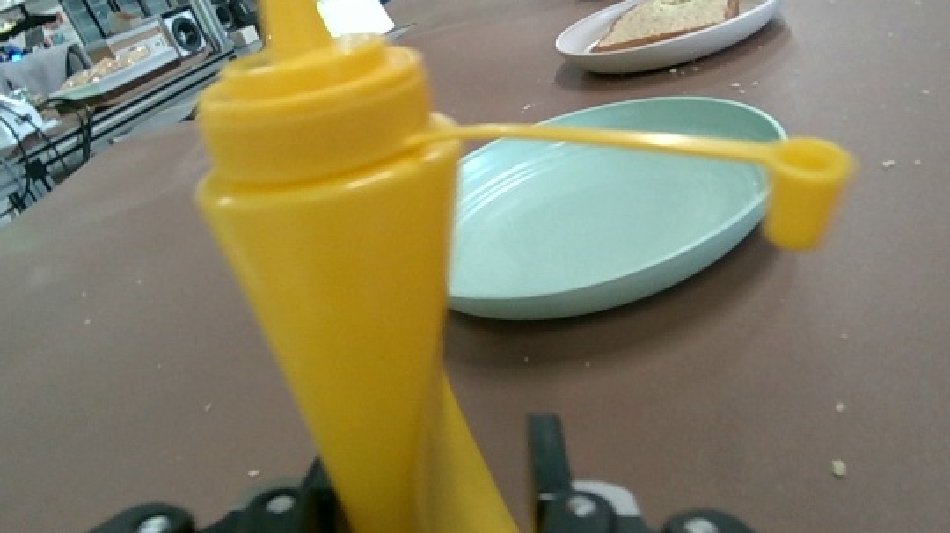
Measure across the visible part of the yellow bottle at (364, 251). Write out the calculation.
Real size ≈ 2.9 cm
Opposite edges: (250, 300), (450, 215)
Apparent size = √((450 - 250)² + (300 - 215)²) = 217 px
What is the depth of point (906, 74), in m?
0.389
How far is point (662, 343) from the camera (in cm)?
25.1
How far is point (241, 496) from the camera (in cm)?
24.8
